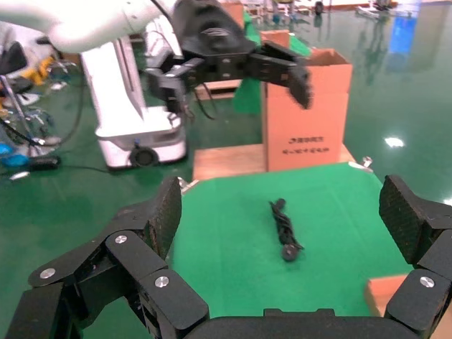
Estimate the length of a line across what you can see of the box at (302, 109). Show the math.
Actual span ~ 23.1 cm
Edges: (263, 109), (346, 109)
Apparent span = 346 - 263 = 83 px
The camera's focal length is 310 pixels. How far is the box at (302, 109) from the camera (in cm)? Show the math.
Depth = focal length * actual span / apparent span = 310 * 23.1 / 83 = 86.3 cm
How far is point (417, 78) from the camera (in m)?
1.59
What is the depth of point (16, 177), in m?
1.02
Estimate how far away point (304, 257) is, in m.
0.66
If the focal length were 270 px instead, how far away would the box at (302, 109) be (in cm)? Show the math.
Depth = focal length * actual span / apparent span = 270 * 23.1 / 83 = 75.1 cm
